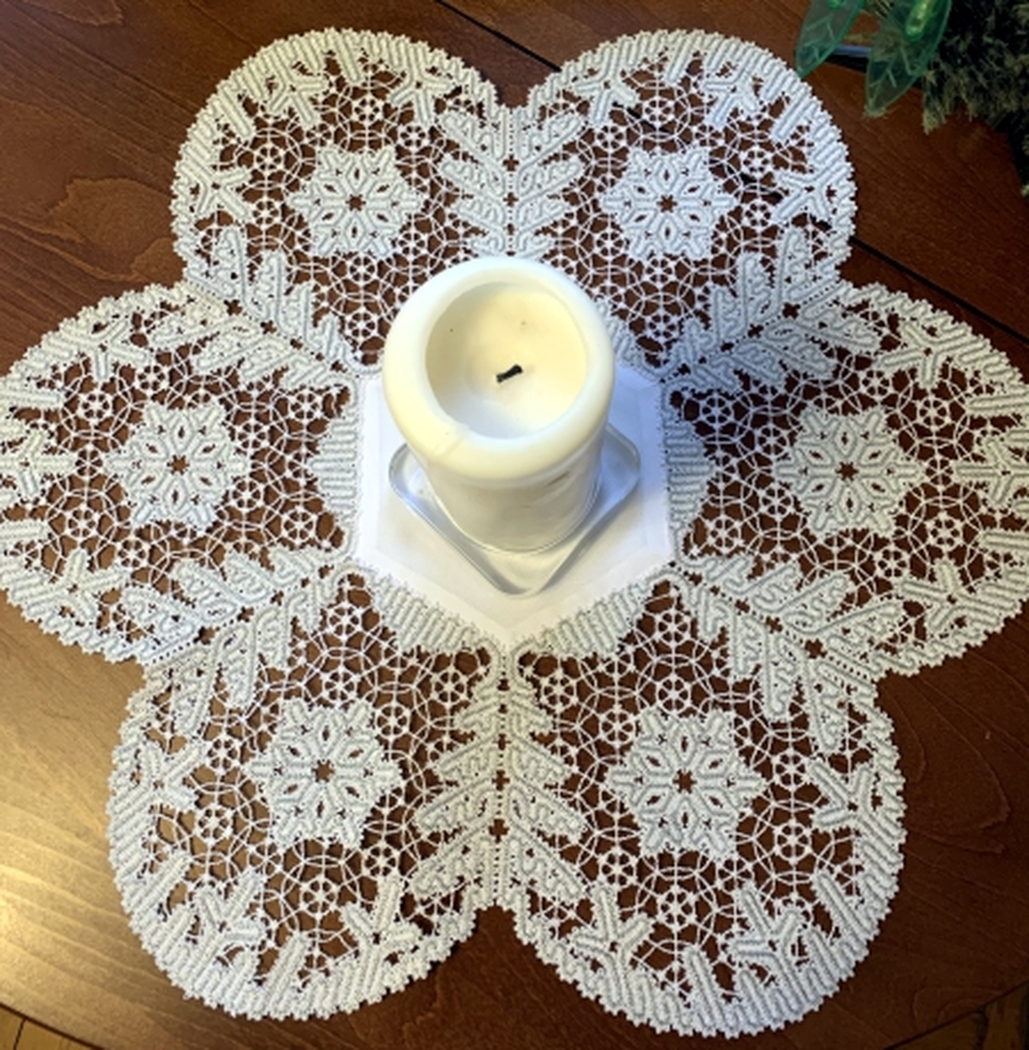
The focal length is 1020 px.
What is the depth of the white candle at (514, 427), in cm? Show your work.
Edge pixels: (503, 256), (501, 550)
Physical span ≈ 13.6 cm
Span in pixels = √((503 − 501)² + (550 − 256)²) = 294 px
Distance = focal length × physical span / span in pixels = 1020 × 13.6 / 294 = 47.2 cm
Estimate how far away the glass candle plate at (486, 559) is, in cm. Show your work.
Edge pixels: (388, 477), (640, 477)
Physical span ≈ 14.8 cm
Span in pixels = 640 − 388 = 252 px
Distance = focal length × physical span / span in pixels = 1020 × 14.8 / 252 = 59.9 cm
